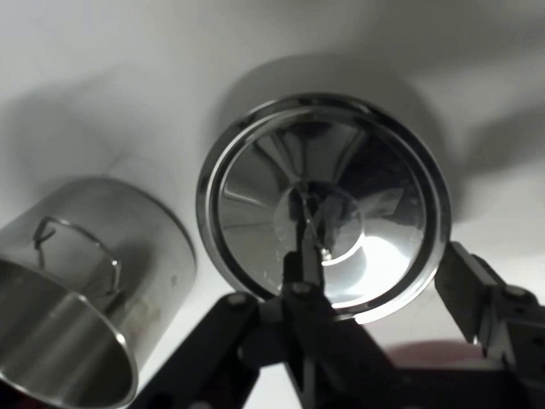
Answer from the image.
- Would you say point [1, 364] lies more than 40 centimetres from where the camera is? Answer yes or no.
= No
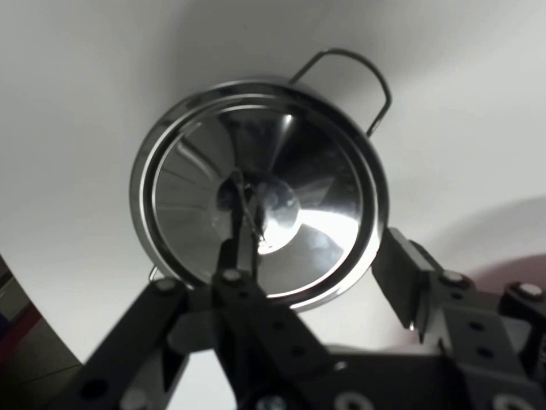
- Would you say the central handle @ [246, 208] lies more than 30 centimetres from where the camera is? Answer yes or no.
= No
